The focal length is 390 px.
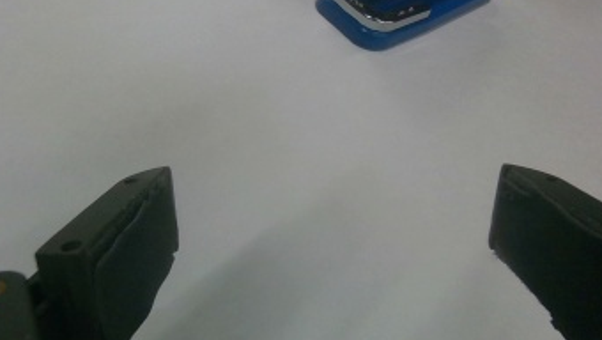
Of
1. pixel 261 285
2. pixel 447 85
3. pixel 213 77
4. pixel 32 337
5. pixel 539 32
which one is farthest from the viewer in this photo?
pixel 539 32

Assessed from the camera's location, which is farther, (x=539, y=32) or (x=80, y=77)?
(x=539, y=32)

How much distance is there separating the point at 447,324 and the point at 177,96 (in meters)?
0.15

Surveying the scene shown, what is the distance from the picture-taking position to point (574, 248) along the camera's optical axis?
0.234ft

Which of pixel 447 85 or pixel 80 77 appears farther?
pixel 447 85

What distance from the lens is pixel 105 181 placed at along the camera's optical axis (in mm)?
149

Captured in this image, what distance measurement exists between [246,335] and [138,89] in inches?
4.69

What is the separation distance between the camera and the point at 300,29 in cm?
22.3

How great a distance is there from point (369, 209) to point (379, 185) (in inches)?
0.56

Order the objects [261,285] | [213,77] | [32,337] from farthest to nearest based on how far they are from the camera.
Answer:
1. [213,77]
2. [261,285]
3. [32,337]

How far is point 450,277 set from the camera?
15.3cm

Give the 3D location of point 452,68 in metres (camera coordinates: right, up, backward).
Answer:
(0.090, 0.061, -0.228)

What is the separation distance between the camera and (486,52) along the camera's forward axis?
243 mm

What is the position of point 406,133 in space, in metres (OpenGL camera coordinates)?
(0.052, 0.018, -0.191)

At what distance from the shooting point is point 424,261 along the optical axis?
154mm

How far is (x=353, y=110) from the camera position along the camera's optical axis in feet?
0.64

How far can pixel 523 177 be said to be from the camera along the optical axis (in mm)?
85

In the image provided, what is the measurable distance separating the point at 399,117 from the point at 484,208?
5.9 centimetres

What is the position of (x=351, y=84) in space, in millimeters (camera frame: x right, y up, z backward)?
(27, 46, -204)

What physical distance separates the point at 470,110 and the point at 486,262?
8.8 centimetres

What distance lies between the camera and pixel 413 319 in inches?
5.55

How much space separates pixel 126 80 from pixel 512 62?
0.742ft
